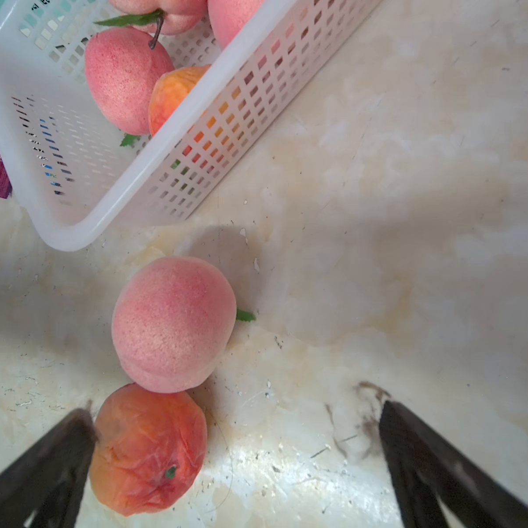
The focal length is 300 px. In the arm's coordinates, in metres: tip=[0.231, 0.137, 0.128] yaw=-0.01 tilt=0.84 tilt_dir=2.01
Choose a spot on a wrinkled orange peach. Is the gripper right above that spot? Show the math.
Wrinkled orange peach: at (147, 460)
Spot straight below the gripper: (315, 383)
Gap right in the image ≈ -0.086 m
Gap up in the image ≈ -0.037 m
Image right, in the arm's axes = (cos(yaw), sin(yaw)) = (cos(-0.01), sin(-0.01)) = (1.000, -0.010)
Image up, in the arm's axes = (-sin(yaw), cos(yaw)) = (0.010, 1.000)
Move = gap right × image right + gap up × image up = -0.086 × (1.000, -0.010) + (-0.037) × (0.010, 1.000) = (-0.086, -0.036) m
Goal = tip + move = (0.231, 0.137) + (-0.086, -0.036) = (0.145, 0.101) m
Distance to move = √((-0.086)² + (-0.036)²) = 0.093 m
Lined up (within 0.02 m)? 0.093 ≥ 0.02, so no
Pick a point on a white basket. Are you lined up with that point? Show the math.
White basket: at (82, 180)
Spot straight below the gripper: (315, 383)
Gap right in the image ≈ -0.156 m
Gap up in the image ≈ 0.139 m
Image right, in the arm's axes = (cos(yaw), sin(yaw)) = (cos(-0.01), sin(-0.01)) = (1.000, -0.010)
Image up, in the arm's axes = (-sin(yaw), cos(yaw)) = (0.010, 1.000)
Move = gap right × image right + gap up × image up = -0.156 × (1.000, -0.010) + 0.139 × (0.010, 1.000) = (-0.155, 0.141) m
Goal = tip + move = (0.231, 0.137) + (-0.155, 0.141) = (0.076, 0.278) m
Distance to move = √((-0.155)² + 0.141²) = 0.210 m
Lined up (within 0.02 m)? 0.210 ≥ 0.02, so no
